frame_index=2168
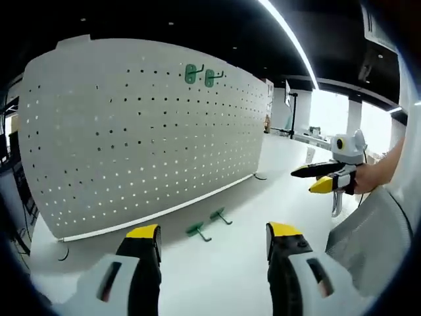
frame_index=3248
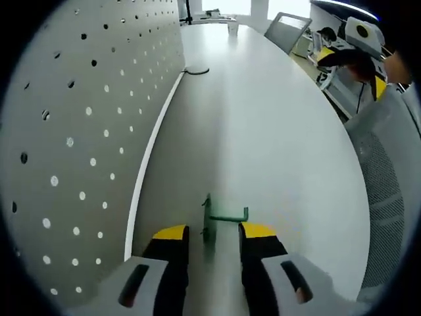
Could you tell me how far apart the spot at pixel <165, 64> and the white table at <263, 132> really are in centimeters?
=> Around 18.1 cm.
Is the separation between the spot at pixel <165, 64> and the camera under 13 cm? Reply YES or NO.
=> NO.
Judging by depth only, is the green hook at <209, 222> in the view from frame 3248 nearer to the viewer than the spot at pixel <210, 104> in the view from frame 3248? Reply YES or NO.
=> YES.
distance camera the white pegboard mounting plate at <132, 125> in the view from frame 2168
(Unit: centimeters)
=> Around 20.6 cm.
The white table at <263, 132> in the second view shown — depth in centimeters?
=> Around 17.6 cm.
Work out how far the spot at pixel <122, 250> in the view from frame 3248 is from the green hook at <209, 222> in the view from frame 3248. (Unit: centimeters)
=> Around 9.6 cm.
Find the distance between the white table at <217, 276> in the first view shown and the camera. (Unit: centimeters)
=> Around 17.0 cm.
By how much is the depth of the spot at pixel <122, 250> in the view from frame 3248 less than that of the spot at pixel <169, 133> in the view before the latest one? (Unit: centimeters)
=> 16.6 cm.
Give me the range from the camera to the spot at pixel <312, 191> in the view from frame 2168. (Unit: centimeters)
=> Around 18.6 cm.
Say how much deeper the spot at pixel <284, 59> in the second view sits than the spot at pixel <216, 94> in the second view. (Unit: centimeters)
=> Around 12.4 cm.
